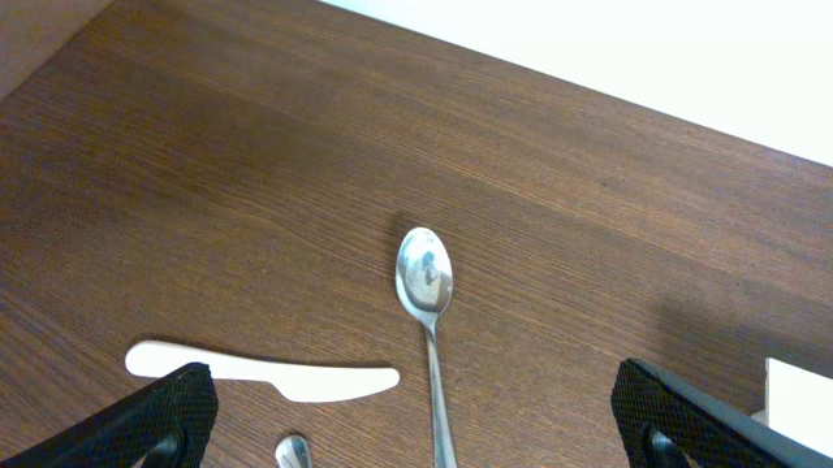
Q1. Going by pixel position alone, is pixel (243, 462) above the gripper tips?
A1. no

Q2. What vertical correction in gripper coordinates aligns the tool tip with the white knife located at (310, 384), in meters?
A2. down 0.137 m

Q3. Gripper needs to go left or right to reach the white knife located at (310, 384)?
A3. left

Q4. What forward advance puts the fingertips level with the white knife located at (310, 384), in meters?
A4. 0.134 m

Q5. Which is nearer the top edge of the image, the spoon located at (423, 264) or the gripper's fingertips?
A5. the spoon located at (423, 264)

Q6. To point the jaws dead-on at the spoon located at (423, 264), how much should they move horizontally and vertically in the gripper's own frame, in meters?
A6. right 0.004 m, then down 0.076 m

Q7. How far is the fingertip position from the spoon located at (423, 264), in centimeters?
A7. 20.1 cm

